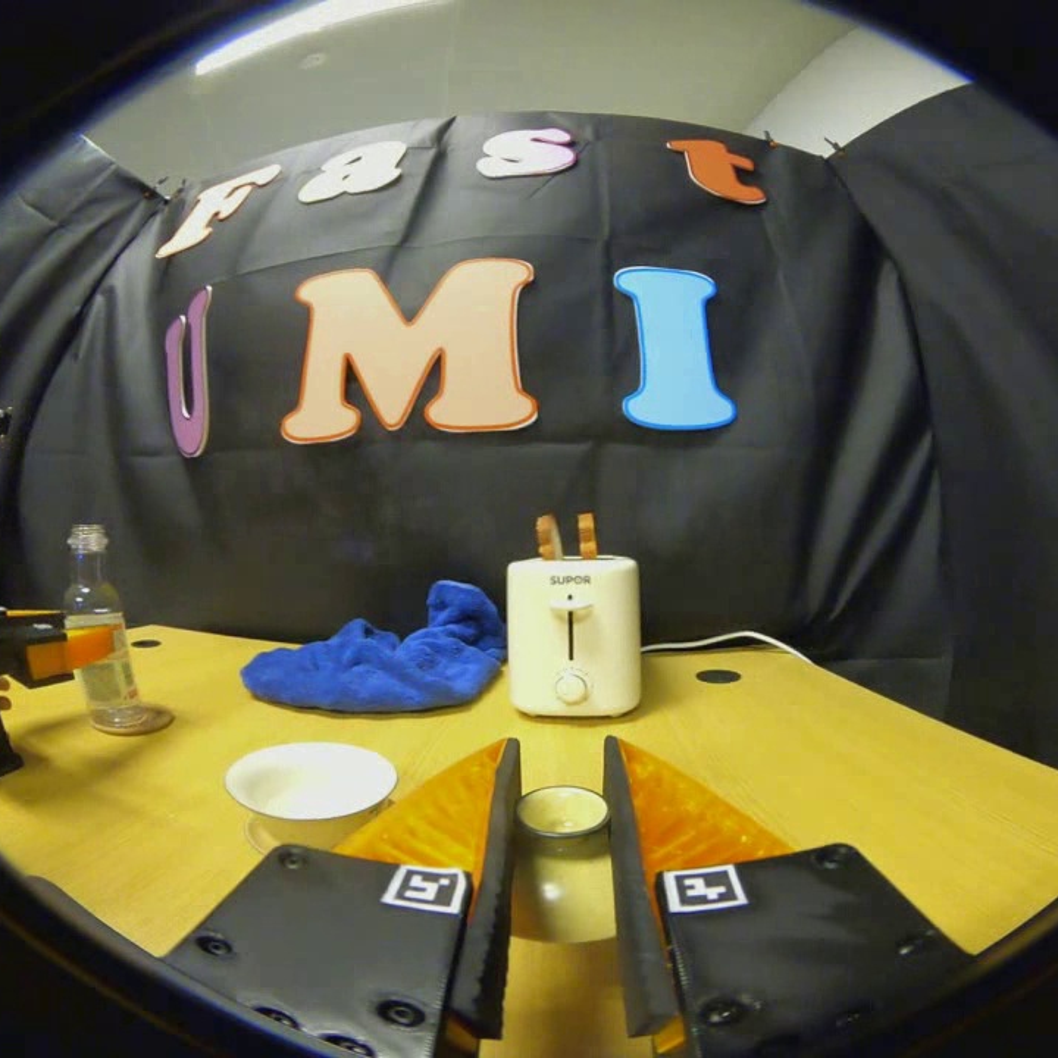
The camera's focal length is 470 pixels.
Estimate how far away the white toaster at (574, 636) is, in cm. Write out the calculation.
Real span ~ 12.7 cm
Opposite edges: (508, 639), (639, 635)
Apparent span = sqrt((639 - 508)**2 + (639 - 635)**2) = 131 px
Depth = focal length * real span / apparent span = 470 * 12.7 / 131 = 45.6 cm
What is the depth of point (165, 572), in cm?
61.6
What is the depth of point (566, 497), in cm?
66.0
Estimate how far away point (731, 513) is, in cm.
64.7
